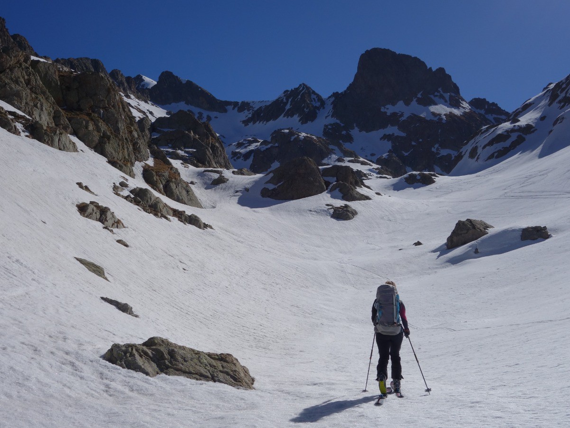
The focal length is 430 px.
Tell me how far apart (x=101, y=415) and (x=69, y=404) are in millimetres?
796

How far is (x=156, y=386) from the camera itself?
358 inches

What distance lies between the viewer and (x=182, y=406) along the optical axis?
8.32m

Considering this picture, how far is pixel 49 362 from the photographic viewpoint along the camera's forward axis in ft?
29.7

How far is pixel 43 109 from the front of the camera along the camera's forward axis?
4800cm

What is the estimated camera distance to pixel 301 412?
27.1ft

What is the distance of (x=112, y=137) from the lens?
52936mm

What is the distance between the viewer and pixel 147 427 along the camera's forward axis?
23.6ft

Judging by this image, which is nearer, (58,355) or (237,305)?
(58,355)

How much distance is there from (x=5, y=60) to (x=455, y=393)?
5949cm

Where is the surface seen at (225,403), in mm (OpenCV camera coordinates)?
(-1235, 3912, 8799)

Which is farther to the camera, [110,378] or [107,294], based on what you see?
[107,294]

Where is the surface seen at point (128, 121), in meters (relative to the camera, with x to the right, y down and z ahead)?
(-25.90, -15.34, 69.68)

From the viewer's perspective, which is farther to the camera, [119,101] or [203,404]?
[119,101]

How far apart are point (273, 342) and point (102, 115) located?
53.6 metres

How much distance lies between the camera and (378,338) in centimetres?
960

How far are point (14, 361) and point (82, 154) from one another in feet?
123

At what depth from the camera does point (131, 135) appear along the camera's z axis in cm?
6634

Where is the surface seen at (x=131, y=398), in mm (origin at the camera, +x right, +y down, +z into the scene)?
(-3103, 3730, 8507)

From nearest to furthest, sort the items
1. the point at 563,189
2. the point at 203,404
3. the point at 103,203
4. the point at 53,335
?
the point at 203,404 < the point at 53,335 < the point at 103,203 < the point at 563,189

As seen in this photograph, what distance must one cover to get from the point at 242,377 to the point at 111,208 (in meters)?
22.3

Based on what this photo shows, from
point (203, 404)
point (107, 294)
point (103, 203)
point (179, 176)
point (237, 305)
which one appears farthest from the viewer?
point (179, 176)

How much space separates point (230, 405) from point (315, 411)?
5.71 ft
